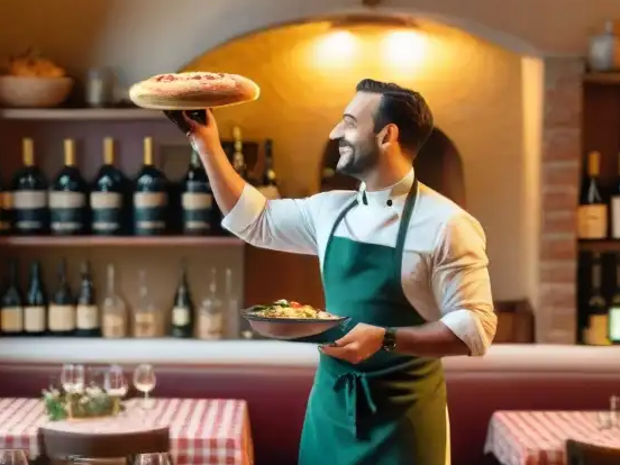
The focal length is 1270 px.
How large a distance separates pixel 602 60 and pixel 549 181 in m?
0.55

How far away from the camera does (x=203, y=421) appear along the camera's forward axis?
14.3 ft

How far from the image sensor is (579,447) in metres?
3.73

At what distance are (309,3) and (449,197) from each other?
1.35 meters

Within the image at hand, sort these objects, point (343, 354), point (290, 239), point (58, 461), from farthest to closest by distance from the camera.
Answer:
point (58, 461) > point (290, 239) > point (343, 354)

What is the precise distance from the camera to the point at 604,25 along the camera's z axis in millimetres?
5393

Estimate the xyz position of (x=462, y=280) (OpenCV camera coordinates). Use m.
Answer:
(0.35, 0.11, 2.90)

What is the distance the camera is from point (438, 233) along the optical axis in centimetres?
294

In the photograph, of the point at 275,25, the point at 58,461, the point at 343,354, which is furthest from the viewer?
the point at 275,25

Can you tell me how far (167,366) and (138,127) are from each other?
42.8 inches

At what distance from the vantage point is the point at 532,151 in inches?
227

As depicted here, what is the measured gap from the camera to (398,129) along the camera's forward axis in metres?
3.01

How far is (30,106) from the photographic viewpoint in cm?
533

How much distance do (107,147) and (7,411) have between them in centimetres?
137

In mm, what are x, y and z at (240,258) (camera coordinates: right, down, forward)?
(-306, 117, 5638)

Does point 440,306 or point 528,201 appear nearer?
point 440,306

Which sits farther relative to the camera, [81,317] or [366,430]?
[81,317]

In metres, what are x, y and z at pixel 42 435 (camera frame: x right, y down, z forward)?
(-0.78, 0.59, 3.69)

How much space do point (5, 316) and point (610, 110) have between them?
2.78 m

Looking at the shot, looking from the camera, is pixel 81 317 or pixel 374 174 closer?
pixel 374 174

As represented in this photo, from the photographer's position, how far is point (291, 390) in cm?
502

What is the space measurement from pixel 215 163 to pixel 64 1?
2.68 metres

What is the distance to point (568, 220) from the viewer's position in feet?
17.6
